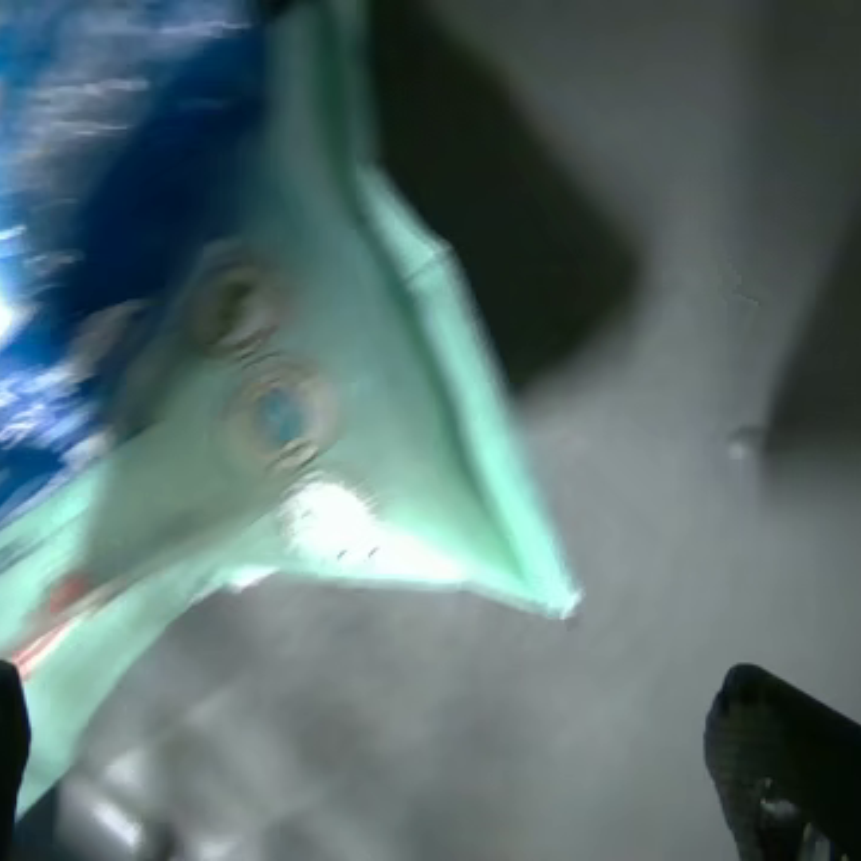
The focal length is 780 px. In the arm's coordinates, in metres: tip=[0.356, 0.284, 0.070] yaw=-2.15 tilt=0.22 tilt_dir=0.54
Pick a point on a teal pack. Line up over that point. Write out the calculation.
Teal pack: at (321, 465)
Going straight down, the gripper lands at: (407, 532)
Error right in the picture ≈ -0.005 m
Error up in the picture ≈ 0.028 m
Picture right, in the arm's axes = (cos(yaw), sin(yaw)) = (cos(-2.15), sin(-2.15)) = (-0.547, -0.837)
Picture up, in the arm's axes = (-sin(yaw), cos(yaw)) = (0.837, -0.547)
Move = error right × picture right + error up × picture up = -0.005 × (-0.547, -0.837) + 0.028 × (0.837, -0.547) = (0.026, -0.011) m
Goal = tip + move = (0.356, 0.284) + (0.026, -0.011) = (0.382, 0.273) m
Length of the move = √(0.026² + (-0.011)²) = 0.028 m
Lined up before the move (within 0.02 m)? 0.028 ≥ 0.02, so no
